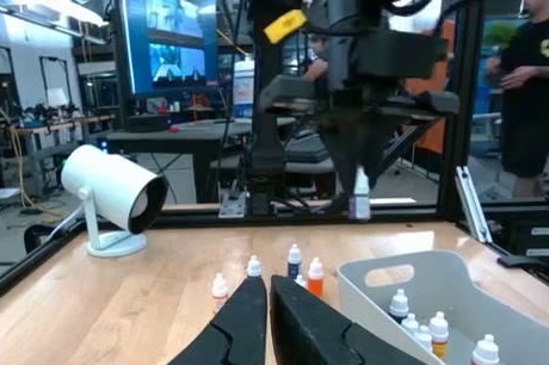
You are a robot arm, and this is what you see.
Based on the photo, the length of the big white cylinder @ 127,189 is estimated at 16.8 centimetres.
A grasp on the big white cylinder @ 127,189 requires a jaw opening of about 9.4 centimetres.
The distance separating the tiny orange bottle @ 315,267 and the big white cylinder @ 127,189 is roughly 29.9 centimetres.
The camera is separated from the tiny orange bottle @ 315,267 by 48.7 centimetres.
